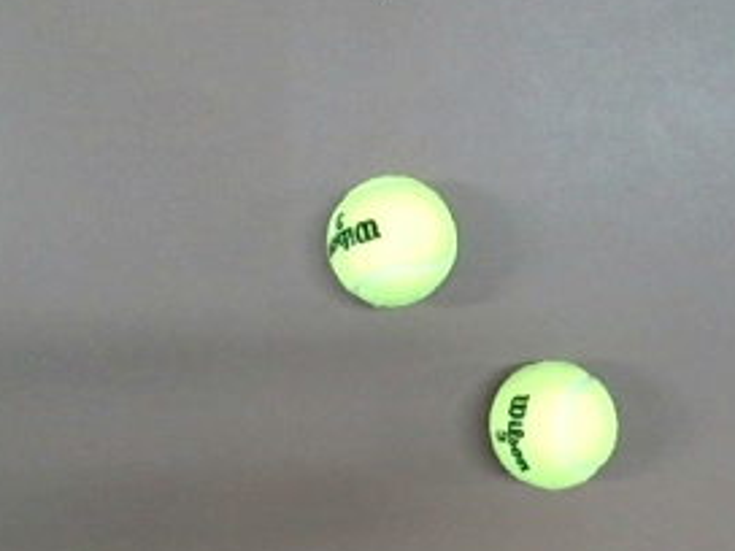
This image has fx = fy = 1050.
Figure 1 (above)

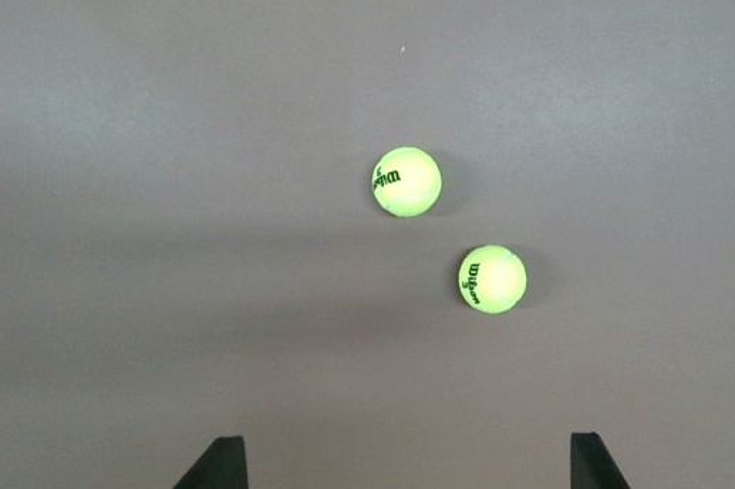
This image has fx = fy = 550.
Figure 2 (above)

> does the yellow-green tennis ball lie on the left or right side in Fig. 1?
Right.
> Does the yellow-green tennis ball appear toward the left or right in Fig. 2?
Right.
